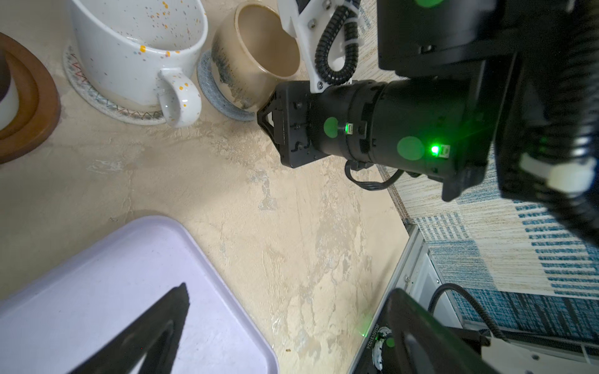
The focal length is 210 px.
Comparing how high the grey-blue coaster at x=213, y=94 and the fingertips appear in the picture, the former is higher.
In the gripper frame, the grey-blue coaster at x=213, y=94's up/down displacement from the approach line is 59 millimetres up.
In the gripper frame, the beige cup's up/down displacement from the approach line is 87 millimetres up.
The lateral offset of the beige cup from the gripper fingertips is 31 millimetres to the left.
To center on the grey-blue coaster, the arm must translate left.
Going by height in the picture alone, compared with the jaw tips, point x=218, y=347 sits lower.
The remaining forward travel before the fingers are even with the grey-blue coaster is 233 millimetres.
